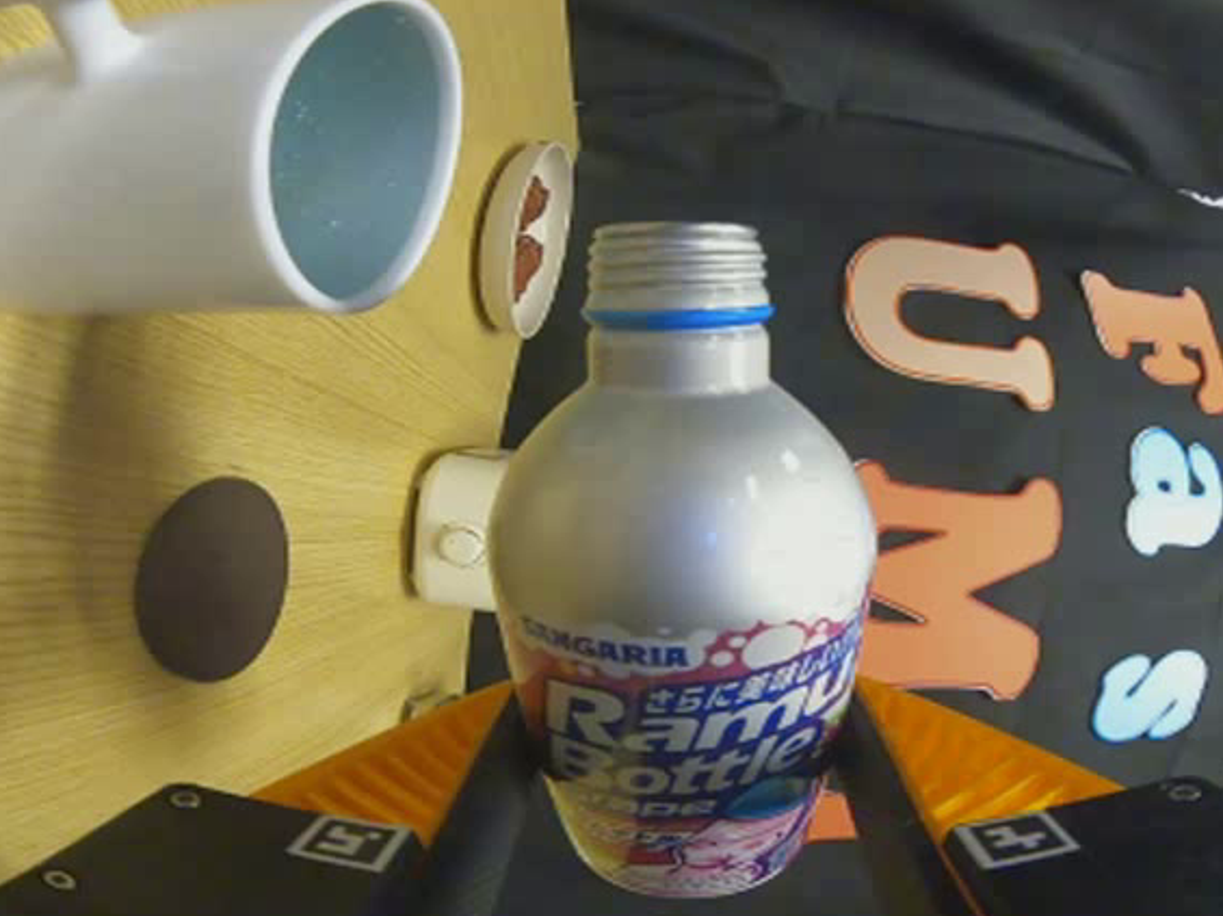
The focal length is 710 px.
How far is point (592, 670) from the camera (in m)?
0.101
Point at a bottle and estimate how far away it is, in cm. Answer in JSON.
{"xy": [680, 538], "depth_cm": 9.4}
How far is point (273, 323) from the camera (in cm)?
22.2
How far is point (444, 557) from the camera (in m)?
0.385
